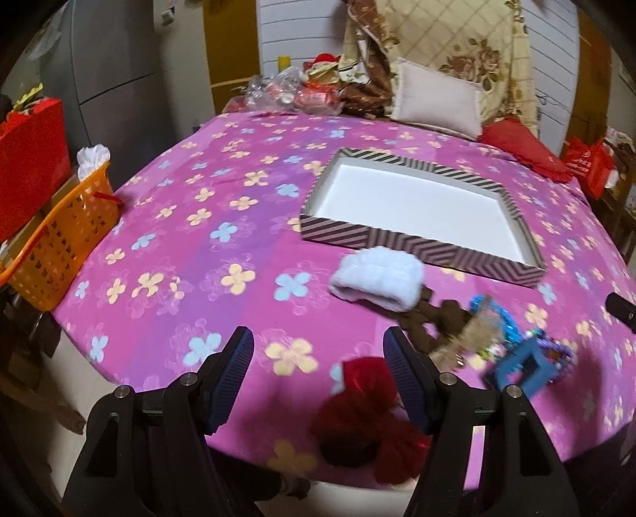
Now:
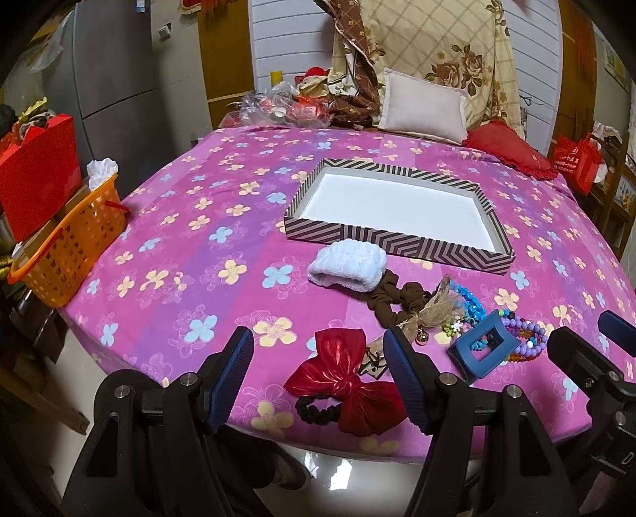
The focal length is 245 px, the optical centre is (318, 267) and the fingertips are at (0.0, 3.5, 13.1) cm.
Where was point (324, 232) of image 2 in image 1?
[348, 234]
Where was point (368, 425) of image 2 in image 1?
[405, 471]
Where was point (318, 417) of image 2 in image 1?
[345, 458]
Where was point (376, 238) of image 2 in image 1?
[407, 245]
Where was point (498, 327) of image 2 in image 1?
[534, 352]
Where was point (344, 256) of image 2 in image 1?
[377, 269]
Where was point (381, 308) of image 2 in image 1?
[415, 329]
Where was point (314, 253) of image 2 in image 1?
[335, 258]
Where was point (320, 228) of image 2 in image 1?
[343, 229]
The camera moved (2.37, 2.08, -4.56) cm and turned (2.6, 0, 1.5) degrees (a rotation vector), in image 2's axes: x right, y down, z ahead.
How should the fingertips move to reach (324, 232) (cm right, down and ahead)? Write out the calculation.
Same point in image 1: (348, 234)
Lens distortion: small
With the camera's turn undone = (348, 234) rotated by (-2.6, 0, -1.5) degrees = (347, 244)
Disparity in x = 347 - 324 = 23 px
Pixels from centre = 347 - 318 = 29 px
Depth = (focal length * move right - pixels from centre * move ahead) / disparity = (245 * 2.37 - 29 * (-4.56)) / 23 = (580.65 - (-132.24)) / 23 = 712.89 / 23 = 31.0 cm
Right of the camera = (x - centre x) * depth / focal length = (324 - 318) * 31.0 / 245 = 0.8 cm
Down from the camera = (y - centre y) * depth / focal length = (232 - 267) * 31.0 / 245 = -4.4 cm
Offset = (right, down, depth) - fingertips = (0.8, -4.4, 31.0) - (0.0, 3.5, 13.1) = (0.8, -7.9, 17.9) cm
Between the fingers? no
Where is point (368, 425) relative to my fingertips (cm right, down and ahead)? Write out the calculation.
Same point in image 1: (405, 471)
Lens distortion: too large to triangulate
Depth ≈ 14.7 cm
Right of the camera ≈ 3.6 cm
Down from the camera ≈ 11.4 cm
Offset = (right, down, depth) - fingertips = (3.6, 11.4, 14.7) - (0.0, 3.5, 13.1) = (3.6, 7.9, 1.6) cm
Between the fingers? no
